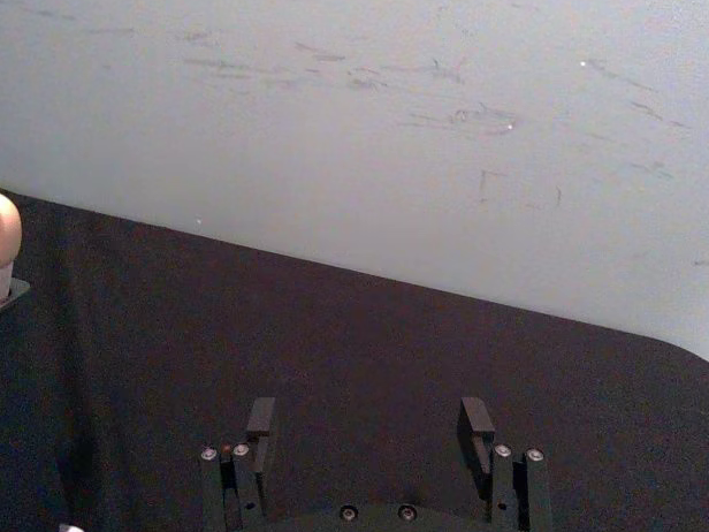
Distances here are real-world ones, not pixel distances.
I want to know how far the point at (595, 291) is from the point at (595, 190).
9.3 centimetres or so.
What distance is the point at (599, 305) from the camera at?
It's roughly 40.4 centimetres from the lens.
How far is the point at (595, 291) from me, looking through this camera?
Roughly 39.8 centimetres from the viewpoint.
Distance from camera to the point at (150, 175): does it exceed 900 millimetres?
No.
